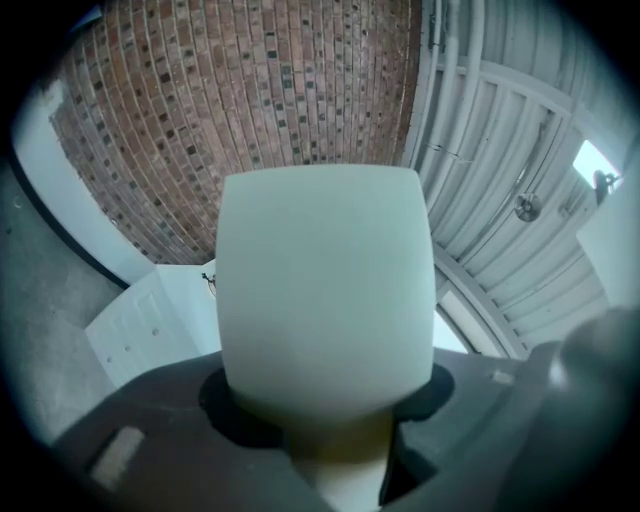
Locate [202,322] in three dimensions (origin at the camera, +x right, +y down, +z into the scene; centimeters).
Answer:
(-47.8, 25.8, 47.8)

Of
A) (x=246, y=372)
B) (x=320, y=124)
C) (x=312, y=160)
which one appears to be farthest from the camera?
(x=312, y=160)

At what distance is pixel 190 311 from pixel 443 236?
88.01 inches

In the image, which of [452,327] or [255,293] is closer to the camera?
[255,293]

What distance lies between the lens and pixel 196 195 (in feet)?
2.040

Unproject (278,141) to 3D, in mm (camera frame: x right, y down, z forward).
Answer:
(-232, -610, 657)

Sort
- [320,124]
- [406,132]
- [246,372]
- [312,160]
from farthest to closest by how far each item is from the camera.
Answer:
[406,132] > [312,160] > [320,124] > [246,372]

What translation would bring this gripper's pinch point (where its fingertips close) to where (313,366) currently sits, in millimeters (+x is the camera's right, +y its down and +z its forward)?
(-11, -14, -62)

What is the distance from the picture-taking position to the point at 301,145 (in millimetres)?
730

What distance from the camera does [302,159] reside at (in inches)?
31.35

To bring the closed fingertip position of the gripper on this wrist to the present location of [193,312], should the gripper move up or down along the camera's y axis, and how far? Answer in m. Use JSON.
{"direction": "down", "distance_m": 0.156}

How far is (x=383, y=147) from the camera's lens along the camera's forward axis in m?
0.986

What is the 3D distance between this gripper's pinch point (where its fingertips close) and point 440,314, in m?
2.105

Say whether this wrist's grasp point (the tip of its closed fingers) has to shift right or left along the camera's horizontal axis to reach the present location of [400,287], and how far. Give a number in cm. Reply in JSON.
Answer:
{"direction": "right", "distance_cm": 2.1}

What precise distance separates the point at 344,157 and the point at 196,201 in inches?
37.46

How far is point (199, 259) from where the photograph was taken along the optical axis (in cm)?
88.0

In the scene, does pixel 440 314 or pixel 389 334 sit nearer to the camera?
pixel 389 334

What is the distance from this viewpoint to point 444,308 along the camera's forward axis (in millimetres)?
1497

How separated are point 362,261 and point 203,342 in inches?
25.82

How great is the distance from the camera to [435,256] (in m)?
1.490

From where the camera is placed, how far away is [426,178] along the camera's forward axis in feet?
3.443

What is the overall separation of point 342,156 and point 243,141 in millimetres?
625

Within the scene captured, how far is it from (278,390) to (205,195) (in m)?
0.938

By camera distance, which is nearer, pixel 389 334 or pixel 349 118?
pixel 389 334

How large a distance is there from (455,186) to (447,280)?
1.025 meters

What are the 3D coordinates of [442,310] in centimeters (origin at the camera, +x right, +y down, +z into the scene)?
(147.8, 65.3, 152.0)

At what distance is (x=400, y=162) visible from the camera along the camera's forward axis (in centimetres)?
119.5
